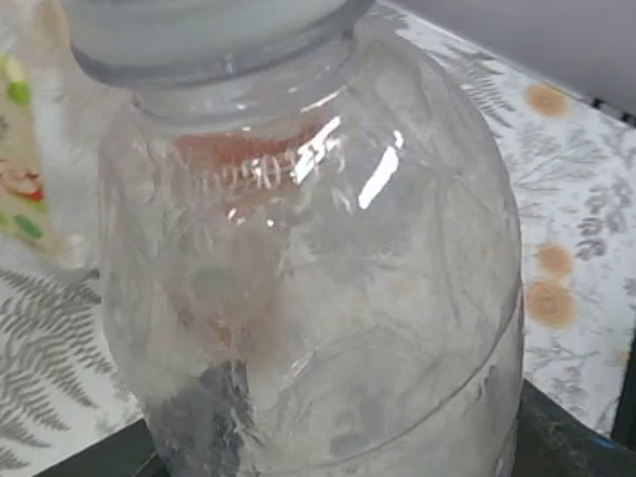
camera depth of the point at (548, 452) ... 95 mm
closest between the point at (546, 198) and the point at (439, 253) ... The point at (439, 253)
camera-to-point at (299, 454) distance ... 79 mm
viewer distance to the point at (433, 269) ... 78 mm
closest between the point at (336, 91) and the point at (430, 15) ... The point at (336, 91)
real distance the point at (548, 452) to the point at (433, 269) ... 36 mm
